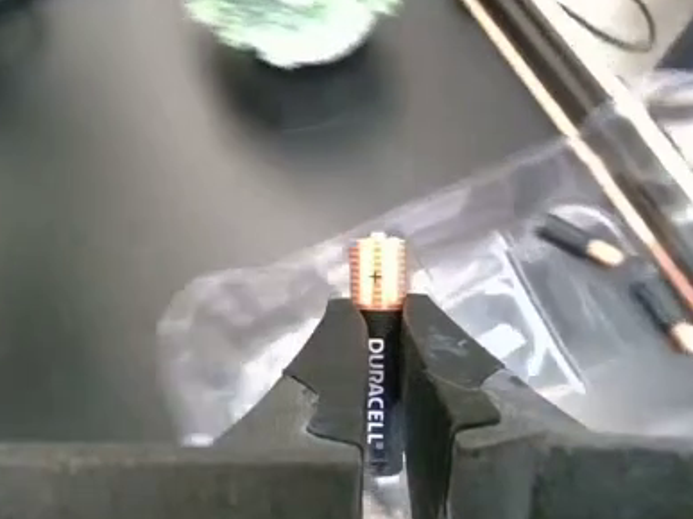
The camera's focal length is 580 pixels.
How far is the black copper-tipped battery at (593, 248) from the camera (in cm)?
30.3
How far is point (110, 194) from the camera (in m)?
0.352
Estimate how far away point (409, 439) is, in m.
0.084
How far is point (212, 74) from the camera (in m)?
0.383
